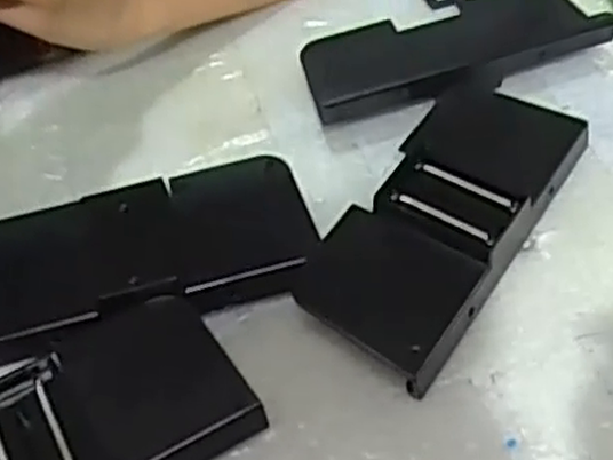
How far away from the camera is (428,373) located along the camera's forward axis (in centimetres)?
35.5

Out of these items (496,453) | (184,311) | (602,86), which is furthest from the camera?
(602,86)

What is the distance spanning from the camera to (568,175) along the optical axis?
0.42 metres

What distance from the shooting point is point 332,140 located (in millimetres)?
460

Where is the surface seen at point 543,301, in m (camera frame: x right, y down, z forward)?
(0.104, 0.031, 0.378)

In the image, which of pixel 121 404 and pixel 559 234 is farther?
pixel 559 234

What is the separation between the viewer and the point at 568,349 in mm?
362

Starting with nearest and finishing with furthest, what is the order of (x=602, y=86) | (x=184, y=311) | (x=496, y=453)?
(x=496, y=453), (x=184, y=311), (x=602, y=86)

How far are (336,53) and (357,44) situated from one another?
14mm

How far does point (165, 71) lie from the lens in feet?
1.69

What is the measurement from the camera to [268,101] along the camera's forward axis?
486 mm

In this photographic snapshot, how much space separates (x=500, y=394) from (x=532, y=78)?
0.20m

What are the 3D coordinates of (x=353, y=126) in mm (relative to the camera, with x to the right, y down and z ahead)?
(25, -55, 463)

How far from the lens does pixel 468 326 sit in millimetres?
369

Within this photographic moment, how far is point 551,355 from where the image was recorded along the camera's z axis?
14.22 inches

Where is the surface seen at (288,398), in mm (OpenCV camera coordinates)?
(-7, 70, 361)

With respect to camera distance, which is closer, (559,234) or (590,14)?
(559,234)

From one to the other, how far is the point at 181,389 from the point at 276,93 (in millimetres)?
197

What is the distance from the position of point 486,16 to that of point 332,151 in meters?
0.13

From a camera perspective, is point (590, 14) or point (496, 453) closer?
point (496, 453)

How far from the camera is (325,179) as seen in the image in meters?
0.44

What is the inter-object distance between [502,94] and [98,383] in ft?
0.81

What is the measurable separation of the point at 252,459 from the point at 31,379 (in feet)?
0.31
